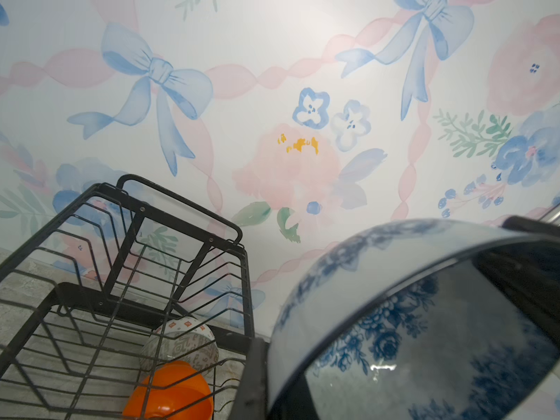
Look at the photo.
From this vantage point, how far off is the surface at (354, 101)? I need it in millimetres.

It's about 390mm away.

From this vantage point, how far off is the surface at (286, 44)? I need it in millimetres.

It's about 338mm away.

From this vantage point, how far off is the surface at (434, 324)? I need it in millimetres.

It's about 118mm away.

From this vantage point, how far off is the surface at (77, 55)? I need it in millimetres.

It's about 299mm away.

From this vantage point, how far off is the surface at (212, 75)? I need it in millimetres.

It's about 338mm away.

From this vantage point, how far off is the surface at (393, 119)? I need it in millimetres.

It's about 414mm away.

